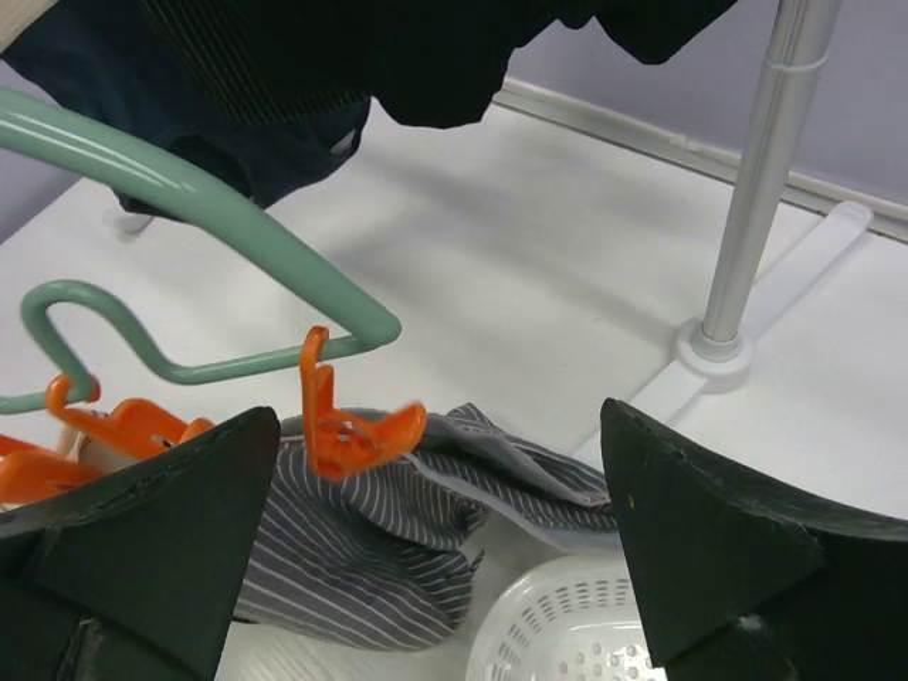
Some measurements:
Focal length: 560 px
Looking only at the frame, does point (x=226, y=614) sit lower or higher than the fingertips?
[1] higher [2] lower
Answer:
2
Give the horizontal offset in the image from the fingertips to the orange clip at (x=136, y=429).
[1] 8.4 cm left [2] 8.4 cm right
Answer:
1
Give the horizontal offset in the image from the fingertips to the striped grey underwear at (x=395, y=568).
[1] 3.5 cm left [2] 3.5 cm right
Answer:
1
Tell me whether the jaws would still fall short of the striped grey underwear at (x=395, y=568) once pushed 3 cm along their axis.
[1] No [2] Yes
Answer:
2
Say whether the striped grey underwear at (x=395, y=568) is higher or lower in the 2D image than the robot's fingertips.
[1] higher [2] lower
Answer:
2
